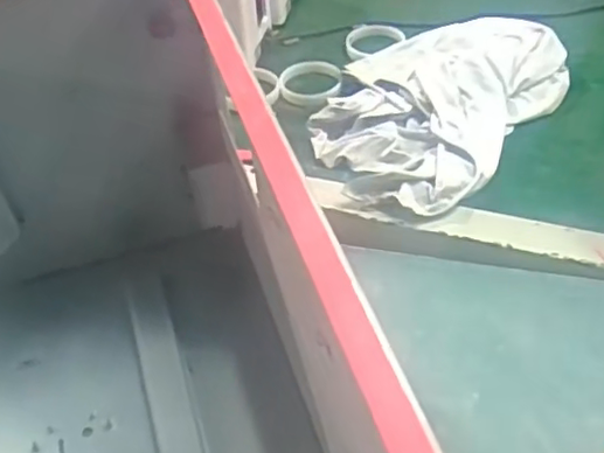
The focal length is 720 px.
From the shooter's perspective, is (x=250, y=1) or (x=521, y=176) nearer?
(x=521, y=176)

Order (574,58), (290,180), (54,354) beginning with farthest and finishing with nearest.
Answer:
(574,58), (54,354), (290,180)

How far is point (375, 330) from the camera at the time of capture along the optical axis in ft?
0.995

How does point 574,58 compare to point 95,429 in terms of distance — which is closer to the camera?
point 95,429

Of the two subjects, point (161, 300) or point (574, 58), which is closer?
point (161, 300)

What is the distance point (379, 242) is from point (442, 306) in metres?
0.114

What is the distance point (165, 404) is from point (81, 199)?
0.223 m

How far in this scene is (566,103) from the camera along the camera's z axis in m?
0.897

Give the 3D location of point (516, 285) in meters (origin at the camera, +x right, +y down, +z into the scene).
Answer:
(0.210, 0.058, 0.696)

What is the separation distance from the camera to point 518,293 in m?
0.690

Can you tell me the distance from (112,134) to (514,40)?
0.539 meters

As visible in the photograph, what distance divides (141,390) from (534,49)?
634mm

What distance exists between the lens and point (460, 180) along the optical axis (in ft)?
2.533

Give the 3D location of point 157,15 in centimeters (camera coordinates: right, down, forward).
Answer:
(-11.8, -17.2, 59.5)

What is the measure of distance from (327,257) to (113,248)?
486mm

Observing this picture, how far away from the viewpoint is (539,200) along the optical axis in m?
0.791

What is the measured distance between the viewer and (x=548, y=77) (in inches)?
35.65

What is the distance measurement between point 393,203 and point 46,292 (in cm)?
38.1

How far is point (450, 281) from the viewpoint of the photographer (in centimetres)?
70.4

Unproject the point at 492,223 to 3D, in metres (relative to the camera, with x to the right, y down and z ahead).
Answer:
(0.200, -0.003, 0.751)

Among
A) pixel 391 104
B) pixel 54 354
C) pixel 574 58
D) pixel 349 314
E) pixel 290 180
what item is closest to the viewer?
pixel 349 314

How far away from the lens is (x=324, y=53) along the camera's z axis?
1.031 m

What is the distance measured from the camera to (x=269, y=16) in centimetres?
106.0
